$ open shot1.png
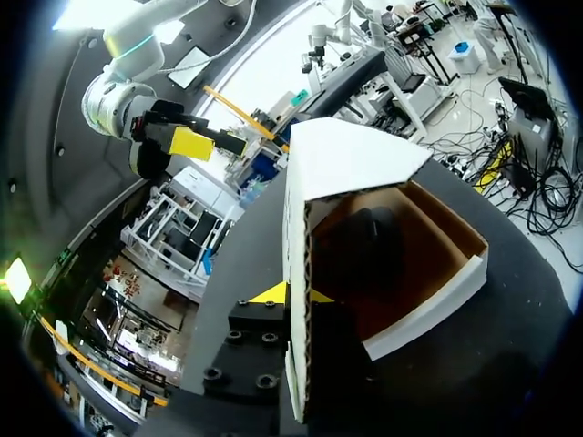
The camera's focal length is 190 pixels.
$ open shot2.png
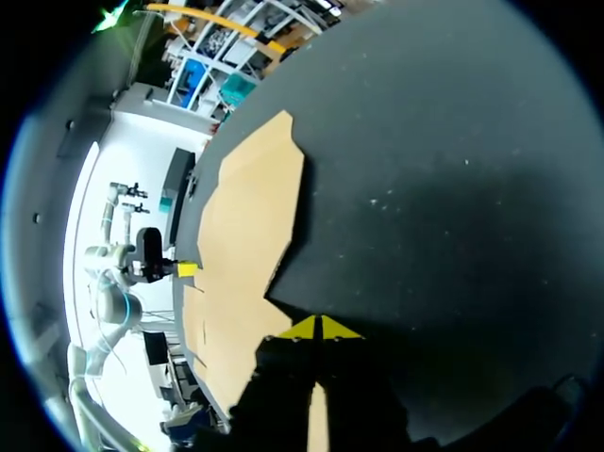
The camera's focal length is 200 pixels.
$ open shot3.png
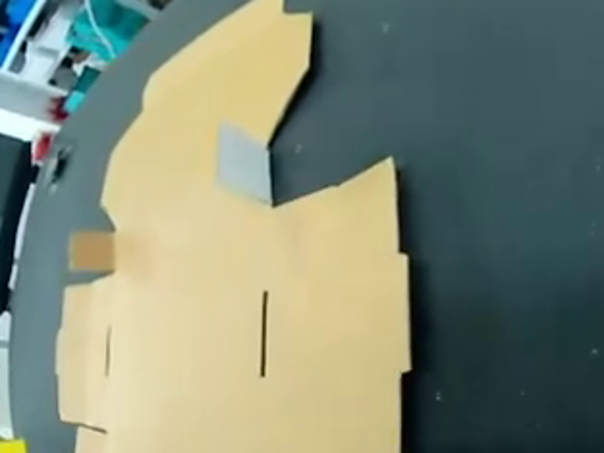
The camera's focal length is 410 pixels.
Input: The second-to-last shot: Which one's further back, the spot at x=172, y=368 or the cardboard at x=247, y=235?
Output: the spot at x=172, y=368
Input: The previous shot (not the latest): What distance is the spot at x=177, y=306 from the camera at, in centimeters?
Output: 52 centimeters
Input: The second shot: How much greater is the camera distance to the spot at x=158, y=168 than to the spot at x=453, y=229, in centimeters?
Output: 220 centimeters
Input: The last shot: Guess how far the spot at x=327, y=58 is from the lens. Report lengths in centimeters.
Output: 24 centimeters
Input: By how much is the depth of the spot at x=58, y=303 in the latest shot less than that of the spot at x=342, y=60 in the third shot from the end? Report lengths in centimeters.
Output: 252 centimeters
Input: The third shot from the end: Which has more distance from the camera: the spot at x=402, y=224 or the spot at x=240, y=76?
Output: the spot at x=240, y=76
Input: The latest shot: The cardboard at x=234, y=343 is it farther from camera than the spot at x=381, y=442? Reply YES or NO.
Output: YES
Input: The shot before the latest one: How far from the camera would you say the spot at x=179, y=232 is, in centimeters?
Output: 60 centimeters
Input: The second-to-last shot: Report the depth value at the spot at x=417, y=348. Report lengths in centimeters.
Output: 7 centimeters
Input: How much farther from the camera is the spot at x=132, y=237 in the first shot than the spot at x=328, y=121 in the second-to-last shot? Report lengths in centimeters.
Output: 220 centimeters
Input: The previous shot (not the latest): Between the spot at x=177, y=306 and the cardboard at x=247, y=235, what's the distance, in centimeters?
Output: 57 centimeters
